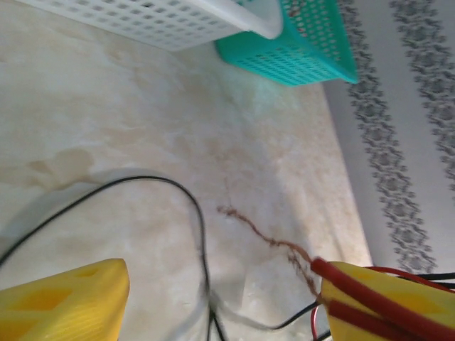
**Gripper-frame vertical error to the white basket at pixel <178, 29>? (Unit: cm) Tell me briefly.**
Approximately 7.8 cm up.

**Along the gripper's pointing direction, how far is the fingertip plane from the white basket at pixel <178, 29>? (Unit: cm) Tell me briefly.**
About 18.4 cm along the axis.

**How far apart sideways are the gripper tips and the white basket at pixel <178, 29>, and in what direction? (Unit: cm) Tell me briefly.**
Around 3.8 cm left.

